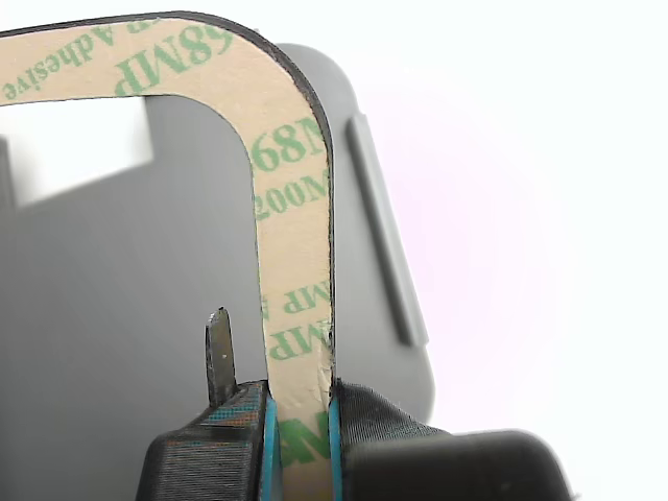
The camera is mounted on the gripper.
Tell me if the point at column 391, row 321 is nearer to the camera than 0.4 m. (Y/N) Y.
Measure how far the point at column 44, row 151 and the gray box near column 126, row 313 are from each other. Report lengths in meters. 0.084 m.
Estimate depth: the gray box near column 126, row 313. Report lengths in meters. 0.290 m.
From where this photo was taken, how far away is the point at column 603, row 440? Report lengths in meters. 0.332 m.
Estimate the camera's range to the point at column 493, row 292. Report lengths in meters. 0.336 m.
